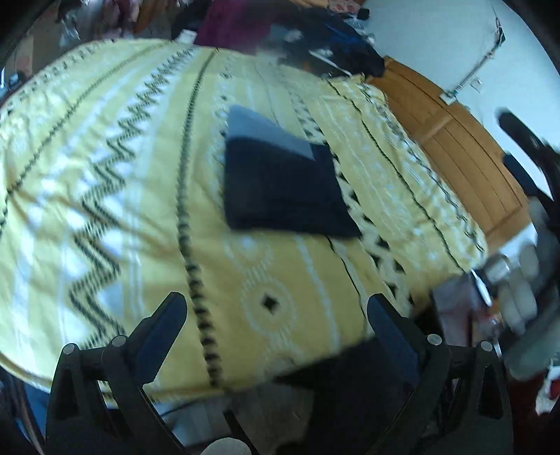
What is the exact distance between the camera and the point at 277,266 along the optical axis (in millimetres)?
313

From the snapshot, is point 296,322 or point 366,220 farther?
point 366,220

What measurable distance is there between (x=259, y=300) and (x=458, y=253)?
2.210 ft

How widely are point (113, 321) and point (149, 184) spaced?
208mm

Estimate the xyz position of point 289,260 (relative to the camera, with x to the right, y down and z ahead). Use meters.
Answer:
(0.017, 0.041, 0.327)

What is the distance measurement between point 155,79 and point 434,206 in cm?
101.4

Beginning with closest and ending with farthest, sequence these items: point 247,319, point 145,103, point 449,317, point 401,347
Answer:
point 401,347 → point 247,319 → point 449,317 → point 145,103

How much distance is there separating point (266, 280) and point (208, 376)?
0.15m

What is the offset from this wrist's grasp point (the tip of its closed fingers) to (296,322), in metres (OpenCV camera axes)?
(0.024, 0.086, 0.145)

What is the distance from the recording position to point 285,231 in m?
0.35

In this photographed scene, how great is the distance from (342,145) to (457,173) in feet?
2.26

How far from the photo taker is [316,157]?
488 mm

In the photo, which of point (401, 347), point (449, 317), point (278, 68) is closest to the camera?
point (401, 347)

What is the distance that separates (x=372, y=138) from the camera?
798 millimetres

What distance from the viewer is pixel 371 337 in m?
0.32

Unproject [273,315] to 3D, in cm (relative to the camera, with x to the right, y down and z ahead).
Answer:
(-0.7, 10.6, 26.7)

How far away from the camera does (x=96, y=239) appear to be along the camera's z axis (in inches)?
7.77

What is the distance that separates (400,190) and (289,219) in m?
0.54

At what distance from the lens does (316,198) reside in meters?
0.40

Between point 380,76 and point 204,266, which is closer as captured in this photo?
point 204,266

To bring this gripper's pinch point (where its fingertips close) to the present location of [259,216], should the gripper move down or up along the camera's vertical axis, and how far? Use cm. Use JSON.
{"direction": "up", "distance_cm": 6.1}

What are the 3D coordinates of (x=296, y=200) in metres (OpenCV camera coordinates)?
(0.031, -0.059, 0.372)

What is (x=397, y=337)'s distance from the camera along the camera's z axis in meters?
0.07

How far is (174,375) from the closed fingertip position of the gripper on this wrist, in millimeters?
169

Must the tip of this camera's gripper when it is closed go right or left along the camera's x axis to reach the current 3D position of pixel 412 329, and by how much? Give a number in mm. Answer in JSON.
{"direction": "right", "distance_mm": 56}

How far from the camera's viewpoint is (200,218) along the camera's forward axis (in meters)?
0.30
